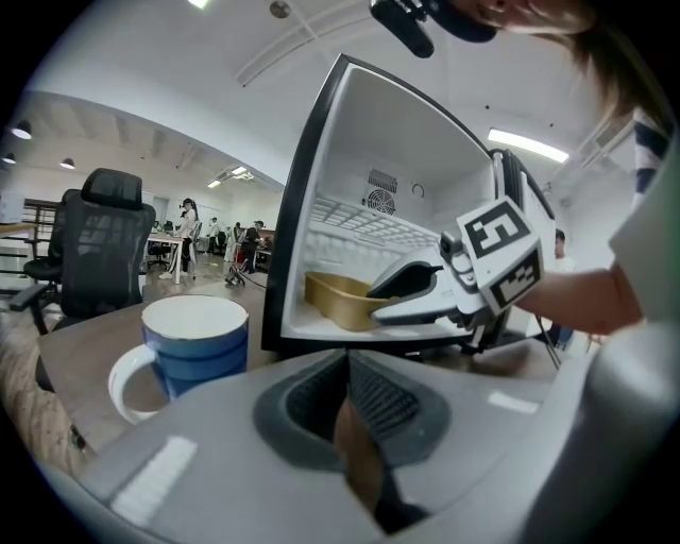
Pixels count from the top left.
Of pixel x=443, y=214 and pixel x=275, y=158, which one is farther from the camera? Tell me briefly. Pixel x=275, y=158.
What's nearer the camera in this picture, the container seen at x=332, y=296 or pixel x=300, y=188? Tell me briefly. Should be pixel x=300, y=188.
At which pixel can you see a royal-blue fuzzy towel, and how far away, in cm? I'd need a view that shows the royal-blue fuzzy towel, and this one doesn't.
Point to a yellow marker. I can't tell, because I don't see any yellow marker.
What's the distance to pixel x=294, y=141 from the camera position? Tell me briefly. Roughly 268.6 cm from the viewpoint.
